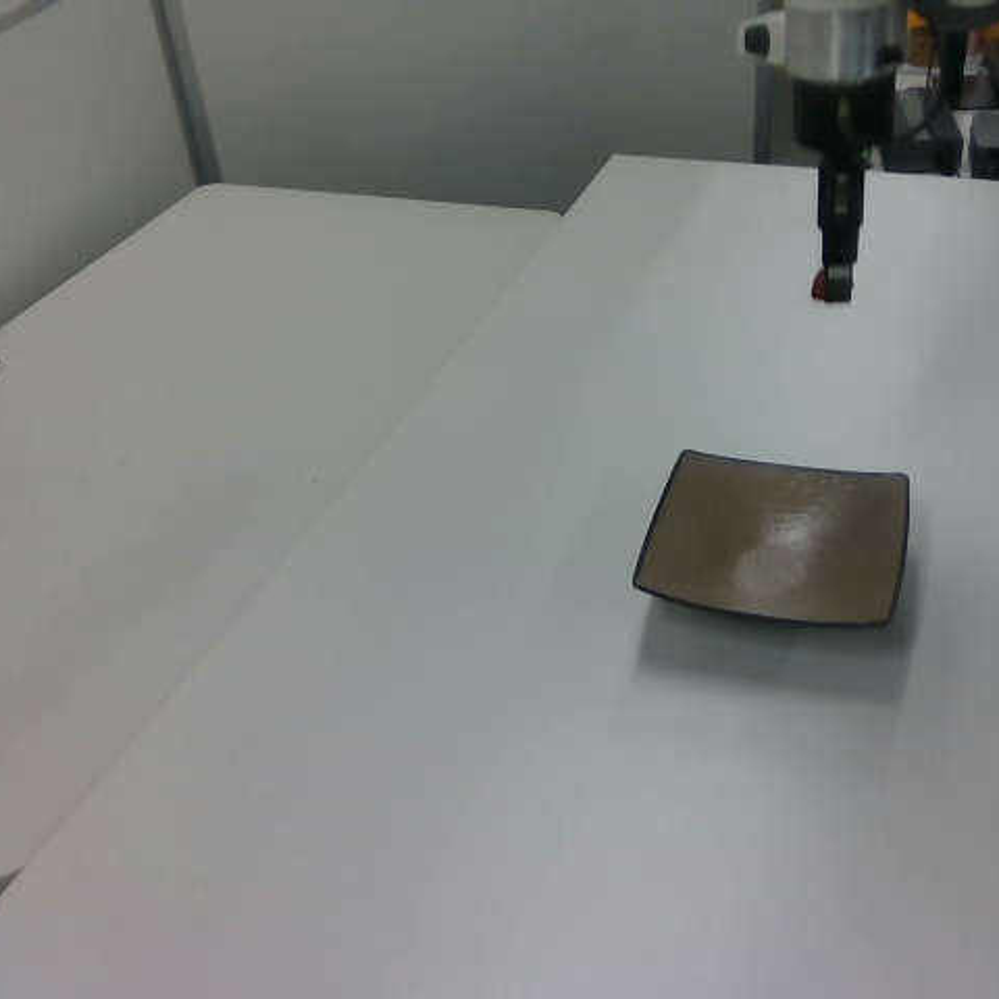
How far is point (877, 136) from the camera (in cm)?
93.7
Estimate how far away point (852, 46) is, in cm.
89.0
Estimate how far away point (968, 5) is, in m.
0.776
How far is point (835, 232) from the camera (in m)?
0.957
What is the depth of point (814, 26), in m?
0.892
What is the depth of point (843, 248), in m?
0.980
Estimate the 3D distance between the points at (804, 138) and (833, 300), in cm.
13.9
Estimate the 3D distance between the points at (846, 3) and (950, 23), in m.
0.100
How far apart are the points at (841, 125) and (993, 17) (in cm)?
15.7
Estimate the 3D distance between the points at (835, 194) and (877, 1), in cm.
13.7
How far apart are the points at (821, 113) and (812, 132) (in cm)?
1.6
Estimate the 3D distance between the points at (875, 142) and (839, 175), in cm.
3.4
